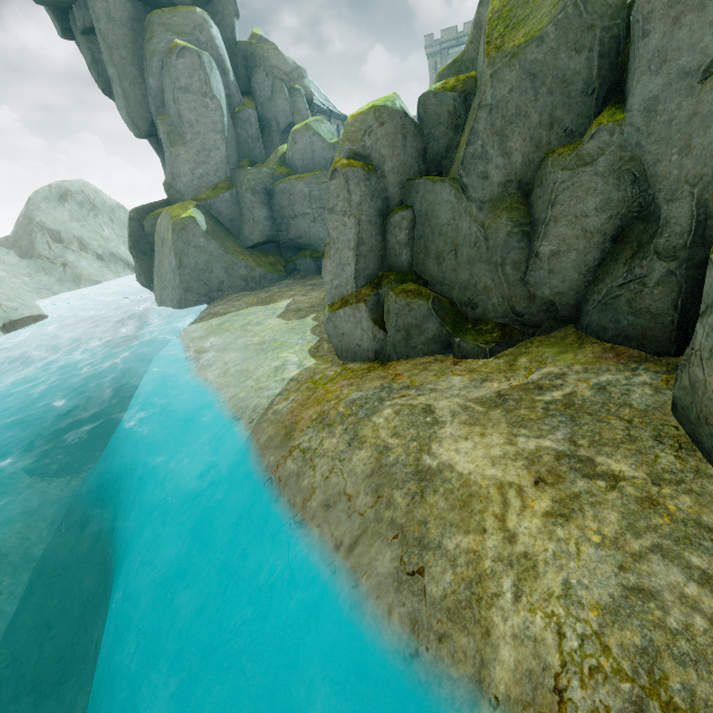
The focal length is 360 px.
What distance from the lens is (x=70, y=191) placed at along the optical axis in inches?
1959

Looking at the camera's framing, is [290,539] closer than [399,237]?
Yes

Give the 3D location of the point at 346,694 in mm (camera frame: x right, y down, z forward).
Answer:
(-115, 3891, 4170)

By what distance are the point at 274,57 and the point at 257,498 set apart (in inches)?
1217

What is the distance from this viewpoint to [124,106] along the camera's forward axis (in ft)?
78.3

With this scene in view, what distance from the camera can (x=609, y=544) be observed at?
3.61 metres

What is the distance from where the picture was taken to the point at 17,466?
16303 mm

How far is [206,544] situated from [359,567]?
3534 mm

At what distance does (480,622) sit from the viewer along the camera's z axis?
144 inches

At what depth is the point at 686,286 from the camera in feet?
17.0

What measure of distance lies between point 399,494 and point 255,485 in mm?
3194

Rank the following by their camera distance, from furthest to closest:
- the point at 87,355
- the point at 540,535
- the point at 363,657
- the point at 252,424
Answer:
1. the point at 87,355
2. the point at 252,424
3. the point at 363,657
4. the point at 540,535

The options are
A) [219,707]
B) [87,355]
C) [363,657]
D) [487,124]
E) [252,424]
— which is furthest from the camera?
[87,355]

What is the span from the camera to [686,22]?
4.50 m

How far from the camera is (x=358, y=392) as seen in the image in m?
7.52

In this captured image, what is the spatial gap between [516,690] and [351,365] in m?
6.84

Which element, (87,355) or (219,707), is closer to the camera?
(219,707)

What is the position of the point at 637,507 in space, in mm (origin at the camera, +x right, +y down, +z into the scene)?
(2958, 1591, 3795)

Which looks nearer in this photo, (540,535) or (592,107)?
(540,535)

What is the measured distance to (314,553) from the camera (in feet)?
17.3

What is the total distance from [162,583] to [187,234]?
19.2 m

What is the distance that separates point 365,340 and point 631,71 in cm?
660

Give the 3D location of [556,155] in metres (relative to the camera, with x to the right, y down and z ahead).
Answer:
(3.37, -3.38, 6.07)
